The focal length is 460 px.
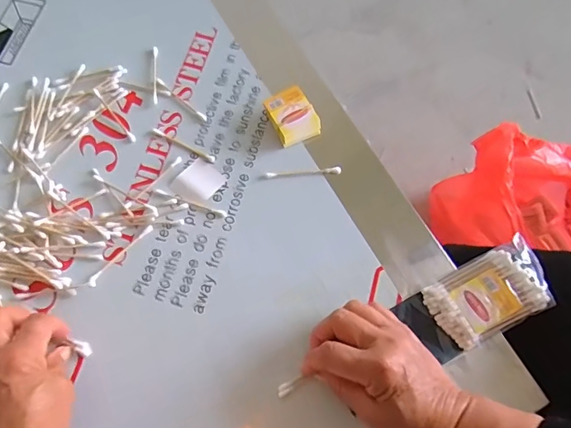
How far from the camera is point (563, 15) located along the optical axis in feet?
3.696

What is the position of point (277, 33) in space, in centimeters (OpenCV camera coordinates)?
(-1.9, -40.8, 104.7)

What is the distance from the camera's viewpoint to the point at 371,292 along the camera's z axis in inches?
16.26

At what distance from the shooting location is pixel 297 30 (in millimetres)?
1072

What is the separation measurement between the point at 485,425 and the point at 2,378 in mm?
332

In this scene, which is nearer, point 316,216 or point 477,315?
point 477,315

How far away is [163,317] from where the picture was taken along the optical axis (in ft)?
1.336

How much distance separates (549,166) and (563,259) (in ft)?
1.223

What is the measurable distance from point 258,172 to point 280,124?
2.01 inches

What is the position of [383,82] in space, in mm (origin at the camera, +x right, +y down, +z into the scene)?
(210, -285, 1014)

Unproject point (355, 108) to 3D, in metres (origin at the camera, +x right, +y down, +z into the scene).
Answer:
(0.147, -0.222, 0.982)

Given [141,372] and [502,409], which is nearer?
[502,409]

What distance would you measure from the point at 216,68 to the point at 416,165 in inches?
23.33

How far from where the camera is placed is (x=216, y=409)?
1.294 ft

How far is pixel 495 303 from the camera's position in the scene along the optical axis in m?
0.389

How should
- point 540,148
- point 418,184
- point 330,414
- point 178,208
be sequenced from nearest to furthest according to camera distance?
point 330,414, point 178,208, point 540,148, point 418,184

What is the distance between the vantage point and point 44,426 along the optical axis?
1.016 feet

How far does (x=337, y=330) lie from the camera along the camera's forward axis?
366 mm

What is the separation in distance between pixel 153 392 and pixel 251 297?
116mm

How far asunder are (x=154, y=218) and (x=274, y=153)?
134 millimetres

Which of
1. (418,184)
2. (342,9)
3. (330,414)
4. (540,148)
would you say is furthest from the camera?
(342,9)

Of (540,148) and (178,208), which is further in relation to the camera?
(540,148)

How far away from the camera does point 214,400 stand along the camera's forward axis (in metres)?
0.396
